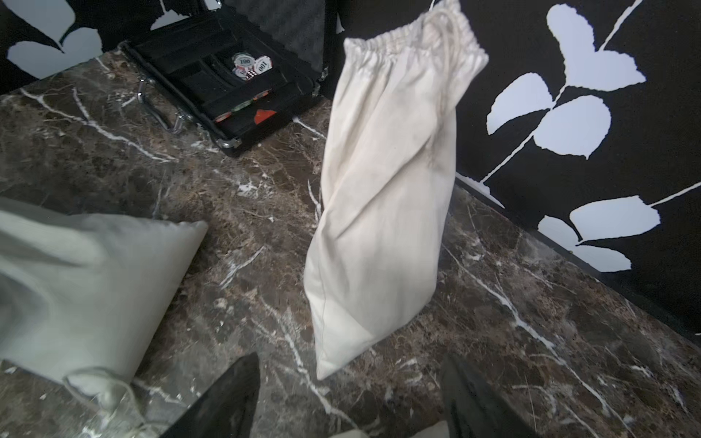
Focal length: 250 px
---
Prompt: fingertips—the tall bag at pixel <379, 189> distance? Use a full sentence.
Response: The tall bag at pixel <379, 189> sits 4.4 in from the gripper's fingertips.

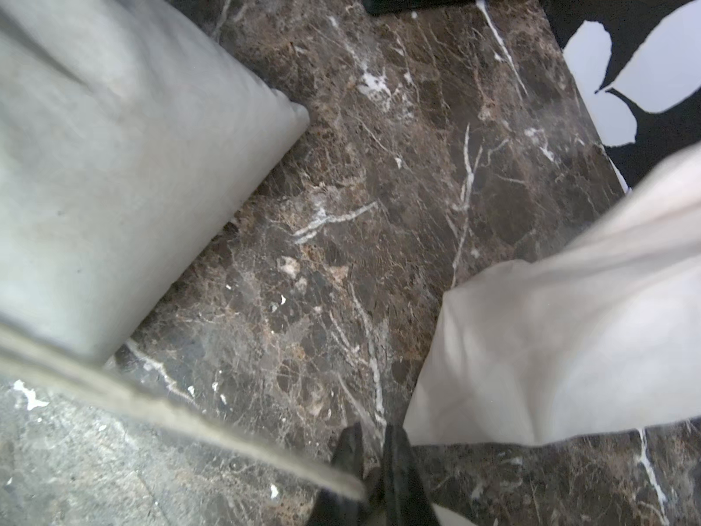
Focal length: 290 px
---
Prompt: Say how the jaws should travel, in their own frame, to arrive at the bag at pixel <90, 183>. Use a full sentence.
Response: For the tool tip to get to the bag at pixel <90, 183>, move it 3.8 in left, 2.7 in up and 1.5 in forward.

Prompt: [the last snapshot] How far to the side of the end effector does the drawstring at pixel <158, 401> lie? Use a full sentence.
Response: Measured sideways from the fingers, the position of the drawstring at pixel <158, 401> is 5.0 in left.

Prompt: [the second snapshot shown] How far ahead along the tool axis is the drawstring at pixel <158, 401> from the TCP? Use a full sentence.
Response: Along where the gripper points, the separation between its tips and the drawstring at pixel <158, 401> is 2.4 in.

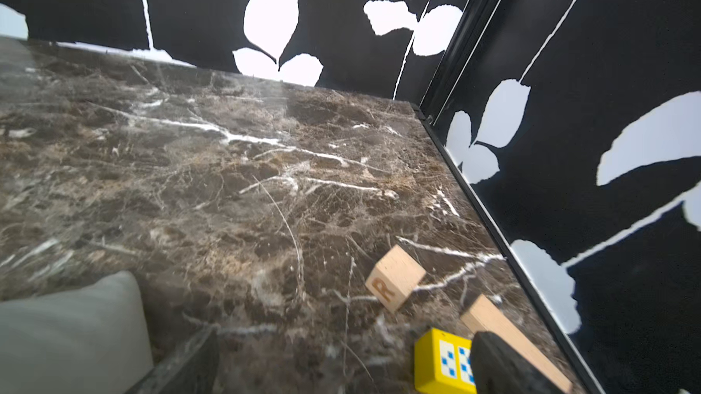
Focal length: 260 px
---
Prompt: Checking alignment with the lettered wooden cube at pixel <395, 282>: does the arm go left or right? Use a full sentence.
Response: The side of the gripper that the lettered wooden cube at pixel <395, 282> is on is the right.

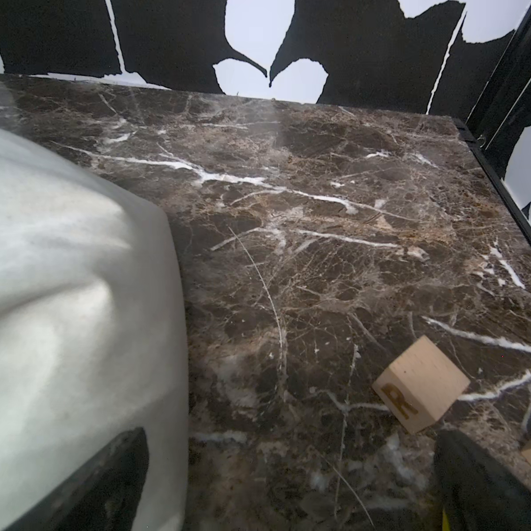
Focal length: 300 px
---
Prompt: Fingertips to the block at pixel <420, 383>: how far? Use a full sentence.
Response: From the fingertips, the distance to the block at pixel <420, 383> comes to 3.3 in.

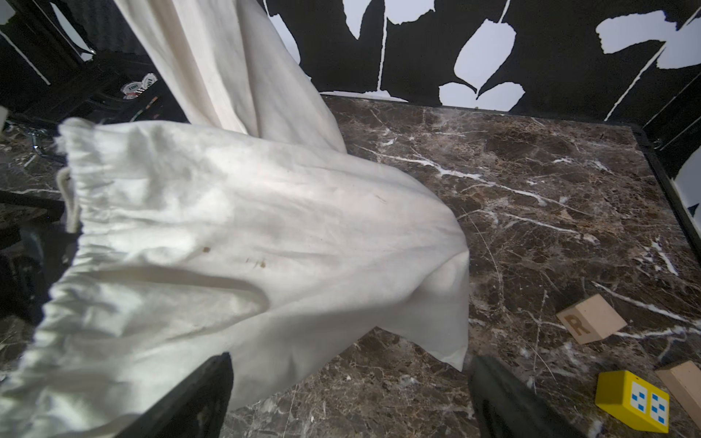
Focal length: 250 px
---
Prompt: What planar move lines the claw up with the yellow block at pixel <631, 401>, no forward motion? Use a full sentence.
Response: The in-plane displacement between the gripper axis and the yellow block at pixel <631, 401> amounts to 8.9 in right and 4.6 in down.

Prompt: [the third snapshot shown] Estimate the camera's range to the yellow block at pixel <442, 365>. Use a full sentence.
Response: From the look of it, the yellow block at pixel <442, 365> is 6.3 in from the camera.

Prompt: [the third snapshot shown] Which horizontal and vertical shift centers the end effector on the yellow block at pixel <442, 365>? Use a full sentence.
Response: You point straight at the yellow block at pixel <442, 365> after moving 2.4 in right and 2.8 in down.

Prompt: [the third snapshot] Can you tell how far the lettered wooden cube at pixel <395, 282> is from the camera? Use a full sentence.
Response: The lettered wooden cube at pixel <395, 282> has a depth from the camera of 7.5 in.

